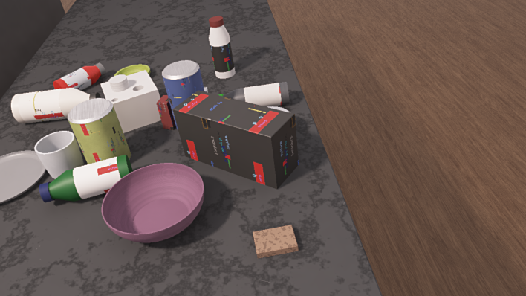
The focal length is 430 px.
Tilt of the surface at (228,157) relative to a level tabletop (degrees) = 90 deg
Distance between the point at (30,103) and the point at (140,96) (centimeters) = 25 centimeters
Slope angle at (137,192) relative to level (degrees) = 49 deg
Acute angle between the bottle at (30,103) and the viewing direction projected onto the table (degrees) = 87 deg
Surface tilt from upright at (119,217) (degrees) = 44 deg
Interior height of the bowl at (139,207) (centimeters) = 4 centimeters
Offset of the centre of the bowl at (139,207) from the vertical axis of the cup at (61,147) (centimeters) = 25 centimeters
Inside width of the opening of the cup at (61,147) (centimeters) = 6 centimeters
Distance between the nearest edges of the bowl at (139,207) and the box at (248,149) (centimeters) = 6 centimeters
